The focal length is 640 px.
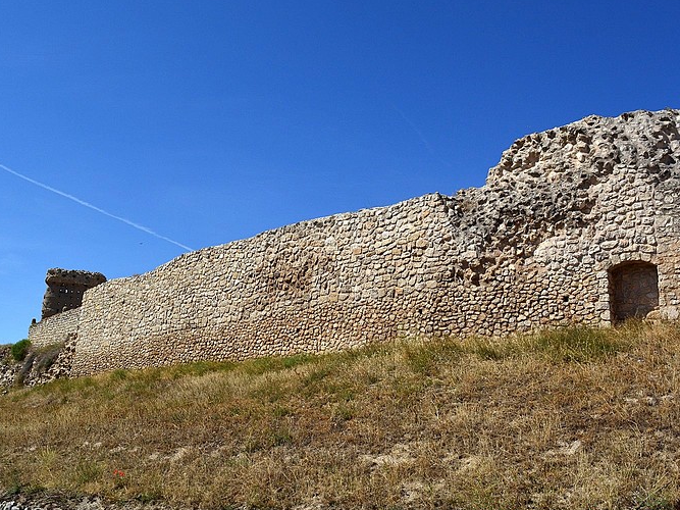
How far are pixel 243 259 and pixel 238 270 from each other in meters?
0.30

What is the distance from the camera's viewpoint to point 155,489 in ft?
22.0

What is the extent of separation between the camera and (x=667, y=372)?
23.1 feet

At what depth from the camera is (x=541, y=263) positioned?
10509mm

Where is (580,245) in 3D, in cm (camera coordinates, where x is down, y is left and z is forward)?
(-15, -387, 1021)

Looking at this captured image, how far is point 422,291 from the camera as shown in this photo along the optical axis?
38.2 ft

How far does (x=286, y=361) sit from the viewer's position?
12418mm

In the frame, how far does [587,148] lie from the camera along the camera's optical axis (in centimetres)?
1075

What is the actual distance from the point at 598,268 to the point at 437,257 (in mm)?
2814

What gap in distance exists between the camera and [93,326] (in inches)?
796

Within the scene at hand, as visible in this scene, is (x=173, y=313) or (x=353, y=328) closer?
(x=353, y=328)

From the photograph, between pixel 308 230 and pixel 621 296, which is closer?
pixel 621 296

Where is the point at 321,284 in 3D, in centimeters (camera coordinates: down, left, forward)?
(61, 38, 1336)

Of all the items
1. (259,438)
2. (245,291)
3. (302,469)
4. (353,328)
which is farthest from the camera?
(245,291)

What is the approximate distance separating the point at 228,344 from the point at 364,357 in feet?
17.5

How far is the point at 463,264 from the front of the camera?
11238 millimetres

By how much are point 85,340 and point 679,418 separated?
18349mm

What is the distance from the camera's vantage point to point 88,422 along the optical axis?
10.2 meters

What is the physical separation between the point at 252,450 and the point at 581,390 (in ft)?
12.4

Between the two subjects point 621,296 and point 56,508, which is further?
point 621,296

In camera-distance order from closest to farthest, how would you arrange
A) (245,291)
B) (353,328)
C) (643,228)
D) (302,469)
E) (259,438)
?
(302,469), (259,438), (643,228), (353,328), (245,291)

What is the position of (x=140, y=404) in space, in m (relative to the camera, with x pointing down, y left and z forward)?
(2.56, 3.42, 11.06)

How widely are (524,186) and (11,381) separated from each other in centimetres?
1900
